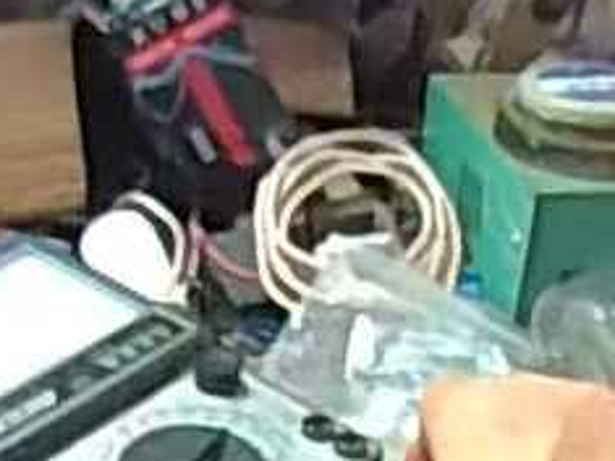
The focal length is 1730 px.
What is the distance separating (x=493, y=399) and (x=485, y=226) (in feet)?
0.829

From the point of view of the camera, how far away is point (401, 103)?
2.625 ft

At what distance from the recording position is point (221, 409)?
1.833 feet

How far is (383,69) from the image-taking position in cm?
79.9

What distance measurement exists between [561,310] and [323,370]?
92mm

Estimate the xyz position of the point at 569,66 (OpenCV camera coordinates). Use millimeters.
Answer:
(106, -66, 699)

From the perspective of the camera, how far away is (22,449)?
20.51 inches

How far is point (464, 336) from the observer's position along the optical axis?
65.5 centimetres

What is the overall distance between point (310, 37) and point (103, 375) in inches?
11.17

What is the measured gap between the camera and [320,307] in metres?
0.648

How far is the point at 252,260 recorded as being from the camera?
688mm

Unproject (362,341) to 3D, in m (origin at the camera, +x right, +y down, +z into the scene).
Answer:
(0.020, 0.041, 0.644)

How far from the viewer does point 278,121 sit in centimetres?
71.5

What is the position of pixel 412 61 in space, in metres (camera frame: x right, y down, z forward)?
(0.049, -0.078, 0.801)

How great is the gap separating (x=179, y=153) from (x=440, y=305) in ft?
0.407

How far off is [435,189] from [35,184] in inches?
6.44

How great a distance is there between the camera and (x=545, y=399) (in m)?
0.457
